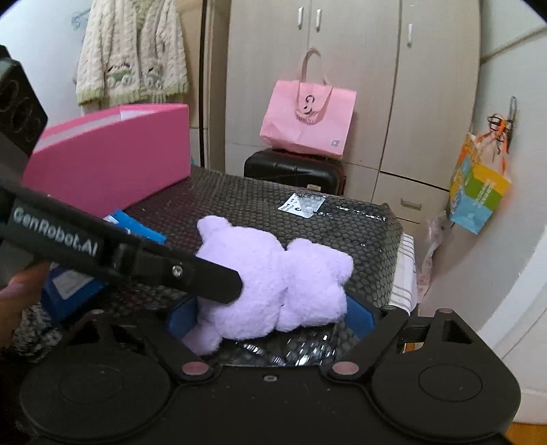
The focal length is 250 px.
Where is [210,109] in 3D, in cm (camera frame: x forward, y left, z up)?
(112.1, 29.4, 63.1)

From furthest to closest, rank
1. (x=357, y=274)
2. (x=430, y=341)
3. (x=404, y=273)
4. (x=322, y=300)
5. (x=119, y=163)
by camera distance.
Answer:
(x=119, y=163) > (x=404, y=273) > (x=357, y=274) > (x=322, y=300) > (x=430, y=341)

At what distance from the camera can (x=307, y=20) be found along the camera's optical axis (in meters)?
0.713

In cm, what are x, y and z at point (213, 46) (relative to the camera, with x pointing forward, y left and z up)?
(97.1, 27.4, 93.6)

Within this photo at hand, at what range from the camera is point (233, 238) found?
5.97 inches

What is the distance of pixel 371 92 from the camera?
0.801 m

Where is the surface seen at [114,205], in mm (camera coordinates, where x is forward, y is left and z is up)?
(266, 189, 38)

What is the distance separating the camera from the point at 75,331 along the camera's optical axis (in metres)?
0.062

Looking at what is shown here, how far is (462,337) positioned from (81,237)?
0.129 m

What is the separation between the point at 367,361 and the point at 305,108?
92.2 centimetres

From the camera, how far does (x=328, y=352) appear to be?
0.468ft

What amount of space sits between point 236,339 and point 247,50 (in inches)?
43.72

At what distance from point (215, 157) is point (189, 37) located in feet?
2.242

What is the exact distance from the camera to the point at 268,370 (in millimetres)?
56

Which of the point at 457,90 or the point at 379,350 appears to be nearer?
the point at 379,350

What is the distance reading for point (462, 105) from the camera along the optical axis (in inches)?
26.61

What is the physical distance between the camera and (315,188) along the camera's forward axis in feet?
2.787

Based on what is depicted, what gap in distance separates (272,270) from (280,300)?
0.017 m

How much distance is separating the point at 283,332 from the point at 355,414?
117mm

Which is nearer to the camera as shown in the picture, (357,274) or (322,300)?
(322,300)

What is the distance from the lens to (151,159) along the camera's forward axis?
294mm

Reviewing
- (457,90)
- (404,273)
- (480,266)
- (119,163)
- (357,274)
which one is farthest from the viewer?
(457,90)

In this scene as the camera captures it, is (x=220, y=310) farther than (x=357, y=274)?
No
